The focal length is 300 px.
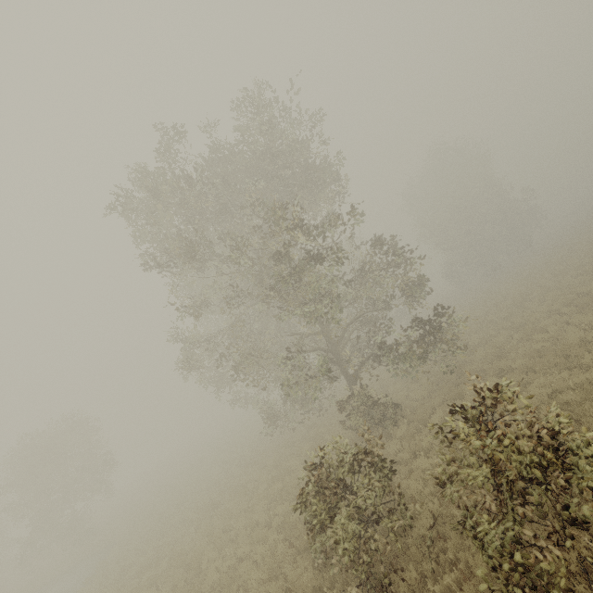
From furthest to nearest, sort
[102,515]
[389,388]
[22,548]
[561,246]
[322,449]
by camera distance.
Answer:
[102,515], [561,246], [22,548], [389,388], [322,449]

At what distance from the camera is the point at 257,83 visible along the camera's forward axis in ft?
45.1

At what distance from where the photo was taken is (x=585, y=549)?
4.64 meters

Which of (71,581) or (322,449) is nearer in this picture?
(322,449)

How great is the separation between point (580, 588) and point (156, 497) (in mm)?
32058

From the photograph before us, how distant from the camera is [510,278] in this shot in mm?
28516

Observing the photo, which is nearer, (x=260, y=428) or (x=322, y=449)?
(x=322, y=449)

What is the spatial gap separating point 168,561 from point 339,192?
1951 cm

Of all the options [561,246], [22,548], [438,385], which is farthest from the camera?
[561,246]

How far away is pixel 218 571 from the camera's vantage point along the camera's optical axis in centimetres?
1048

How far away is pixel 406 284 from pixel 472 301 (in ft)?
65.4

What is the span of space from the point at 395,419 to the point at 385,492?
697 centimetres

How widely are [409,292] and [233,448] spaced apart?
22.4 meters

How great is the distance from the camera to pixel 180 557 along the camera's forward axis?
13.2 meters

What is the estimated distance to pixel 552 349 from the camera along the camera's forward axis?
37.7ft

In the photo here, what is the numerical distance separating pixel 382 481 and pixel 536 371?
8.01 metres

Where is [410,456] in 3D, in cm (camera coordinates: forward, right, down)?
(1041, 399, 561)

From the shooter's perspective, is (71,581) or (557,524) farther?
(71,581)

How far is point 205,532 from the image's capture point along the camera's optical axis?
13.6m

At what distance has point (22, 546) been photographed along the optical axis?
2438 centimetres
